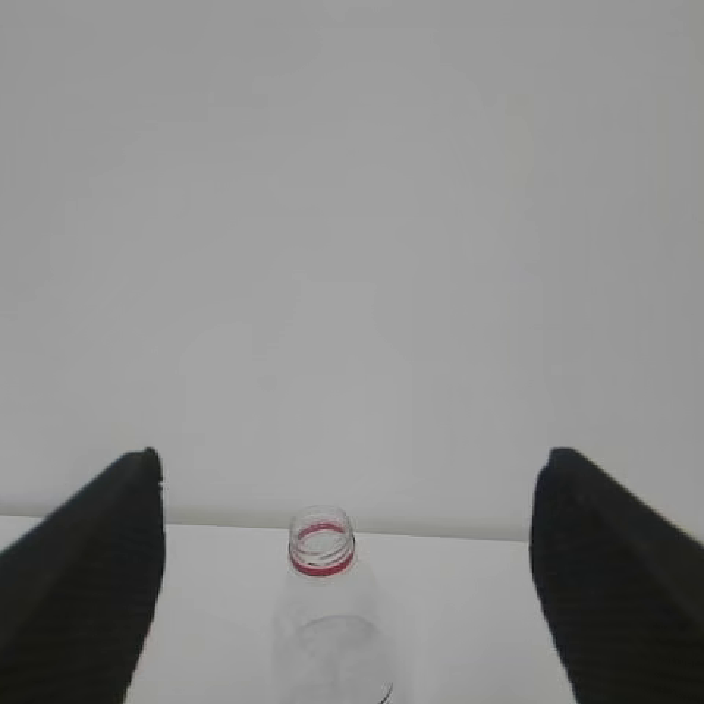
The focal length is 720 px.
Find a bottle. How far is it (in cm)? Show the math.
Location: (324, 618)
Opposite edges: (279, 605), (379, 605)
Size in the image = 379 - 279 = 100 px
Actual size ≈ 4.9 cm
Depth = focal length · actual size / size in the image = 720 · 4.9 / 100 = 35.3 cm
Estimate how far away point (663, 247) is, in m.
0.480
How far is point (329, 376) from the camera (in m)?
0.565
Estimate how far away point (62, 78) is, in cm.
47.1
